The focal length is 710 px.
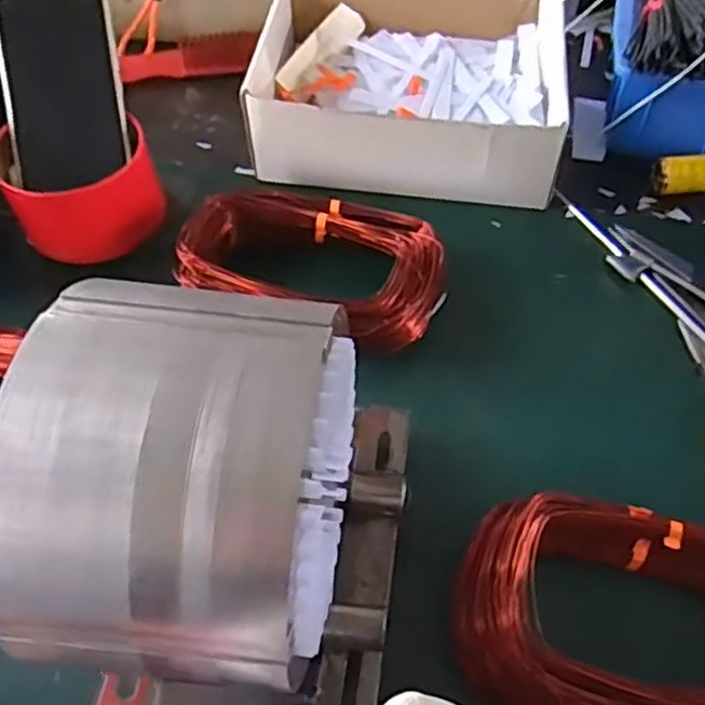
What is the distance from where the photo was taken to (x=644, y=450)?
0.457 meters

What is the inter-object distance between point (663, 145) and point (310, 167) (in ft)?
0.986

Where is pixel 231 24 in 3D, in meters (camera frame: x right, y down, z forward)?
(-0.113, -0.312, 0.714)

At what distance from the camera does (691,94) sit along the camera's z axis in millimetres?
556

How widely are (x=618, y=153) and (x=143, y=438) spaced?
0.525 metres

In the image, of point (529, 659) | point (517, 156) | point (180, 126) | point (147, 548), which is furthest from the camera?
point (180, 126)

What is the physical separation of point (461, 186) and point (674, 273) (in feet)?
0.577

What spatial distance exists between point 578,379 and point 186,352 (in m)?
0.309

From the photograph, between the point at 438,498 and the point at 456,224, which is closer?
the point at 438,498

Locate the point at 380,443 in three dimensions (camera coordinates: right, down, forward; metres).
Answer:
(0.017, 0.055, 0.424)

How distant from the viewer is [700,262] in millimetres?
530

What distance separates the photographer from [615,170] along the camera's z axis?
0.608m

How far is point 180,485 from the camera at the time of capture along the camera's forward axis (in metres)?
0.231

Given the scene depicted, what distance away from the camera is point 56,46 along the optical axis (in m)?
0.540

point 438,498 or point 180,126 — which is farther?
point 180,126

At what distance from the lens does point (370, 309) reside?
0.473m

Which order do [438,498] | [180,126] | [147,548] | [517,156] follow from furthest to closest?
[180,126]
[517,156]
[438,498]
[147,548]

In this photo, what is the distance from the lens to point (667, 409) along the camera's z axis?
46.5 centimetres

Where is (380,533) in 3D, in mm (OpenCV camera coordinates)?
(16, 100, 387)

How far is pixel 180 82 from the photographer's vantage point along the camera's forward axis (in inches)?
27.05

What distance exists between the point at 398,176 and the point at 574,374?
0.207 m

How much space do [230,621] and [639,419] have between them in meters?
0.328

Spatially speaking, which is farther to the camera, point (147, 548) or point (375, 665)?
point (375, 665)
